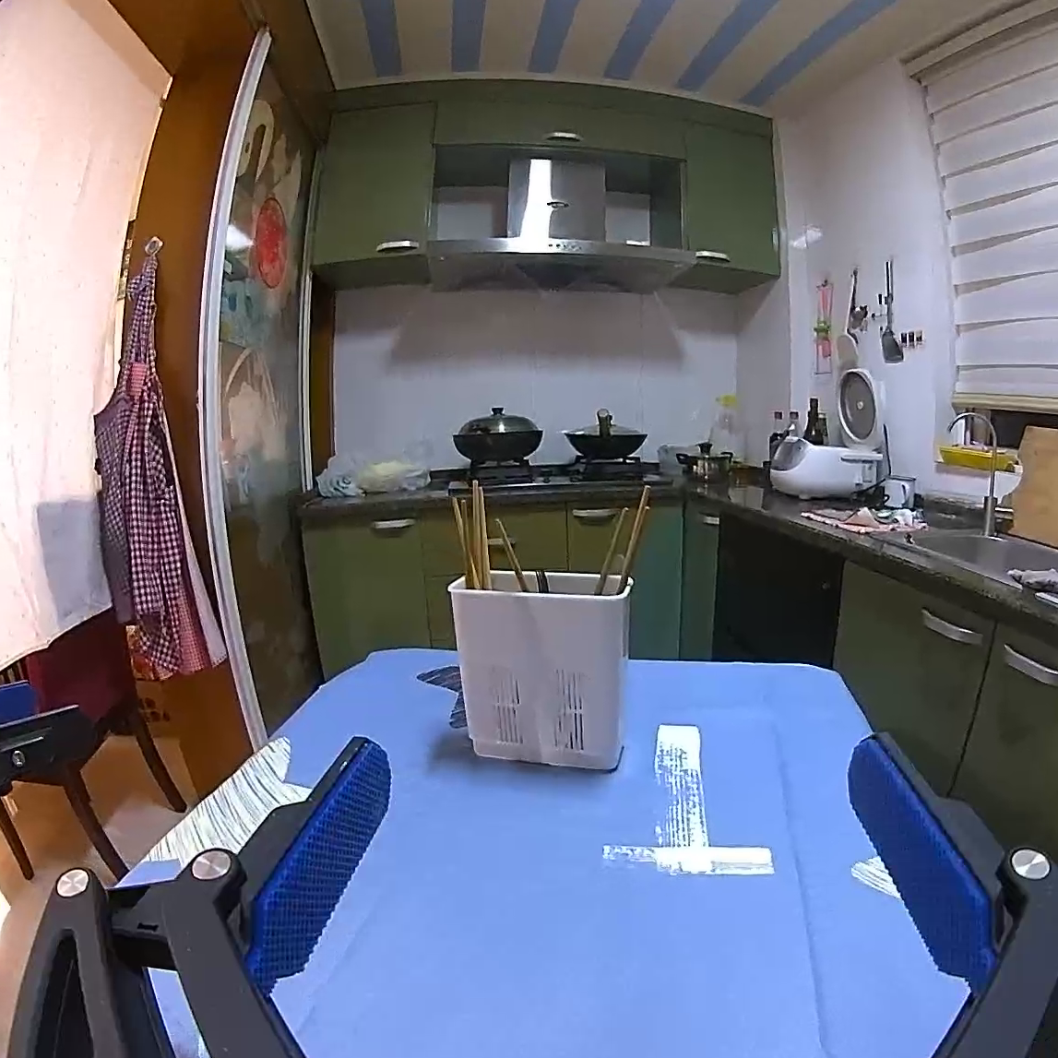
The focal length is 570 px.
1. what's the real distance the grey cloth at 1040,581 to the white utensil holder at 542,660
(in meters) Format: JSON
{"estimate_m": 0.731}
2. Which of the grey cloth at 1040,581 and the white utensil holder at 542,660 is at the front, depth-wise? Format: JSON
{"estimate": "white utensil holder"}
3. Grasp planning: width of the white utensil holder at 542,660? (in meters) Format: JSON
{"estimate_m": 0.138}
